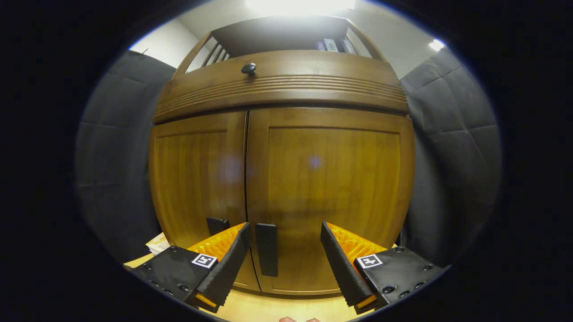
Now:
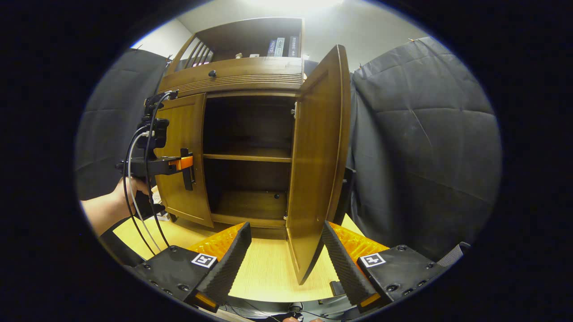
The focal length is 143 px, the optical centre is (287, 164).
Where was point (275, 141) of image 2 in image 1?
hidden
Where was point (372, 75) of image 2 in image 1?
[415, 90]
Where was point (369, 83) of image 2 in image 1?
[414, 100]
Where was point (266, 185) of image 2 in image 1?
hidden
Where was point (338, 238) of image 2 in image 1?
on the gripper
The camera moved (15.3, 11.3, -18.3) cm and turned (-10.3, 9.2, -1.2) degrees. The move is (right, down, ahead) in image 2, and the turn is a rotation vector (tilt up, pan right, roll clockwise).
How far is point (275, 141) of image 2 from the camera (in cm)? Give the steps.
Match in image 1: hidden, so can't triangulate
Depth by eye ≈ 68.6 cm
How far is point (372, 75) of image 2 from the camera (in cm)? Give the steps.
Match in image 1: (415, 90)
Lens distortion: too large to triangulate
Depth by eye ≈ 76.0 cm
